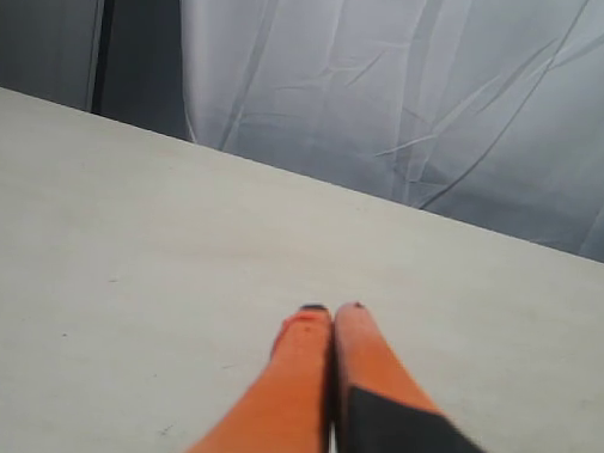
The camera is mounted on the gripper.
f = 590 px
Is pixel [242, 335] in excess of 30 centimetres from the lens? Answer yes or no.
yes
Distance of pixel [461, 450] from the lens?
7 centimetres
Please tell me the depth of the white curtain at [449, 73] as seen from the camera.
72 centimetres
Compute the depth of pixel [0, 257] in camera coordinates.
44 centimetres
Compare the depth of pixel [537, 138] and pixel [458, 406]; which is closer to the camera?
pixel [458, 406]
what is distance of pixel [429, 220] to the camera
72 centimetres
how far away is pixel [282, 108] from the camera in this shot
75 centimetres
